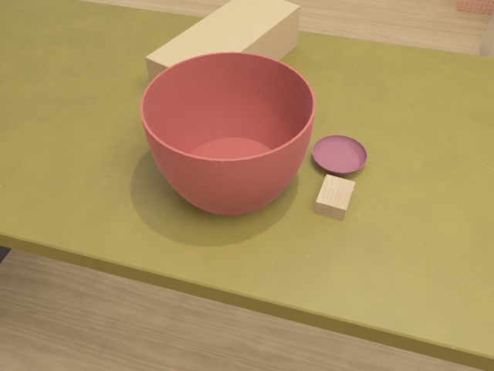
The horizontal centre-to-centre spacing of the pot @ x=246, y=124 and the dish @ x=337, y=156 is 0.14 m.
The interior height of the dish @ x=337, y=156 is 0.01 m.
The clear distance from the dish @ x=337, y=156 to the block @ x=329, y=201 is 0.01 m.
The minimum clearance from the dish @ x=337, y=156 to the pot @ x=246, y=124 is 0.03 m.
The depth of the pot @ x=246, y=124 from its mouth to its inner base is 0.11 m.
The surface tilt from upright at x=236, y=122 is 24 deg.
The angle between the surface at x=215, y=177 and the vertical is 3 deg.
